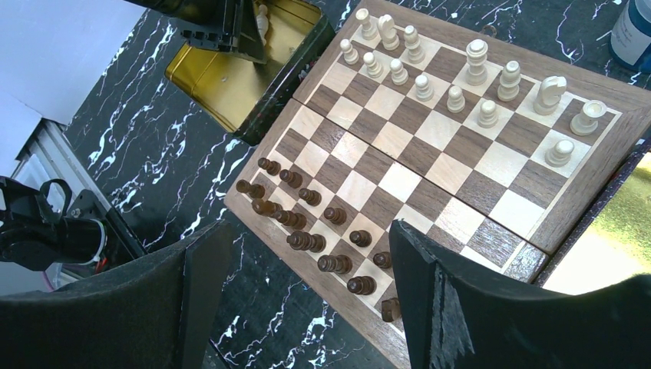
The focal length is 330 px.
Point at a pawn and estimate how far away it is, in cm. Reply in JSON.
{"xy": [351, 55], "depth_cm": 34.8}
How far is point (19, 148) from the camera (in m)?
0.624
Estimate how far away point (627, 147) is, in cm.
24.3
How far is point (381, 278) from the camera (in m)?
0.290
